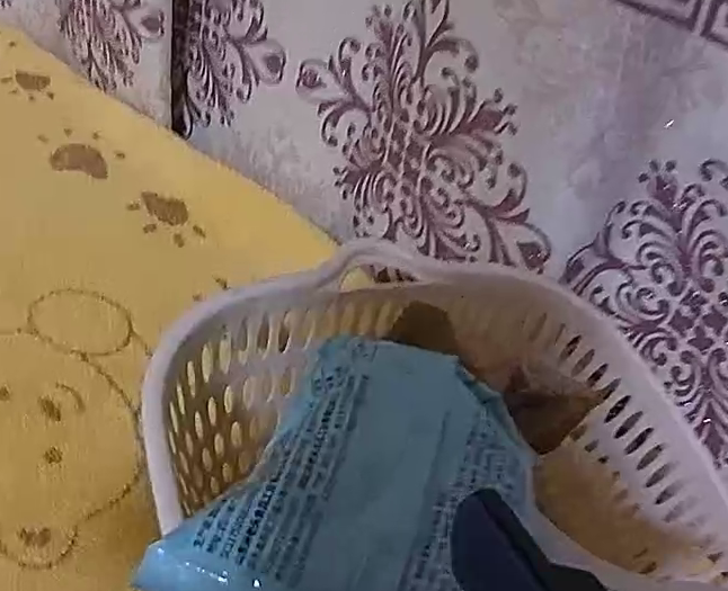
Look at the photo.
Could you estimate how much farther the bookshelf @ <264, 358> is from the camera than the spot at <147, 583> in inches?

I can't spot any bookshelf.

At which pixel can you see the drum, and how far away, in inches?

I can't see the drum here.

Find a white basket and give the pixel.

<183, 351>

